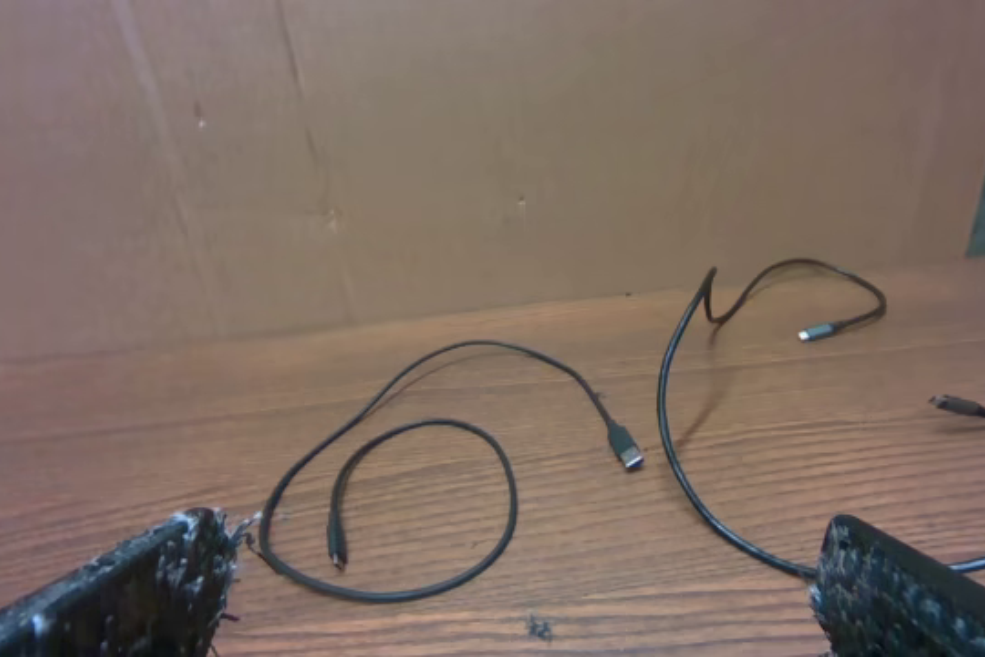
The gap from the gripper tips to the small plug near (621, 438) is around 31.3 cm.
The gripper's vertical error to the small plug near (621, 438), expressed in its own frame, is 16.4 cm down.
